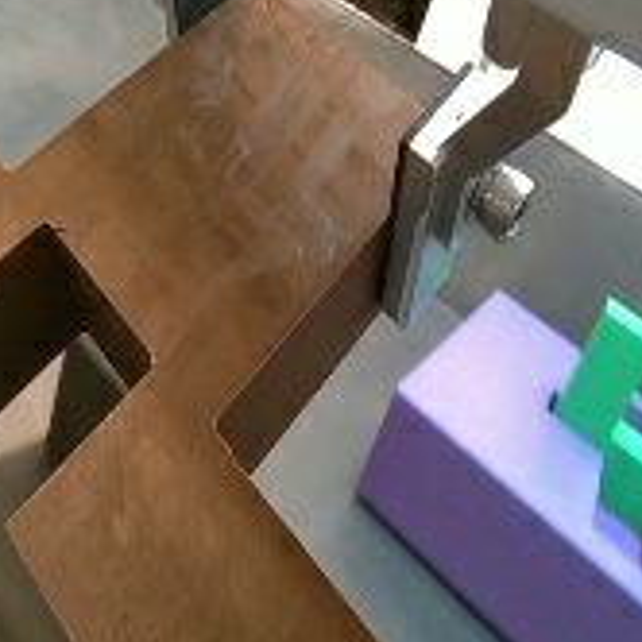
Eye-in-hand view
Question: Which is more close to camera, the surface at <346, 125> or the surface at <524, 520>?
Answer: The surface at <346, 125>.

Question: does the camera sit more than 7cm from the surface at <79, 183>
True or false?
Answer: True.

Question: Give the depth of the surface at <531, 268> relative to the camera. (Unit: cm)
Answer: 56cm.

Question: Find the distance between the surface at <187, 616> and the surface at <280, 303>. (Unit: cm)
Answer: 4cm.

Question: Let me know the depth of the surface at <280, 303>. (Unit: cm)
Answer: 10cm.

